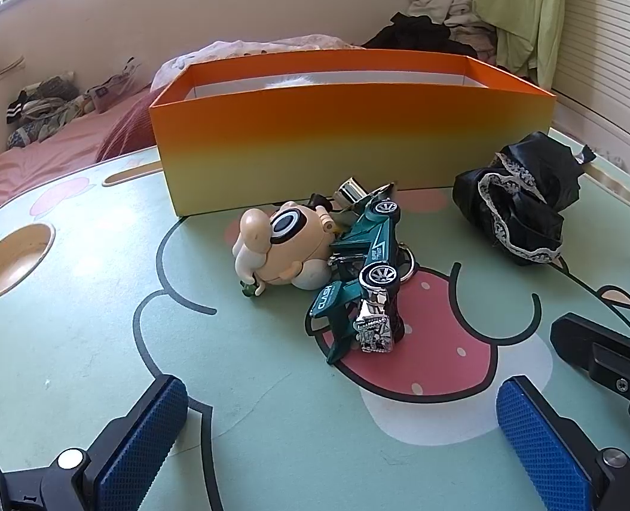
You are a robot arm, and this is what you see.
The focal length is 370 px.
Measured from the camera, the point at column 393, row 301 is 121 millimetres away.
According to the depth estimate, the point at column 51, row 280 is 174 millimetres from the camera.
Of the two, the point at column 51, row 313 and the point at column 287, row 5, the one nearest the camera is the point at column 51, row 313.
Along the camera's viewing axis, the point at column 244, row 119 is 174 millimetres out.
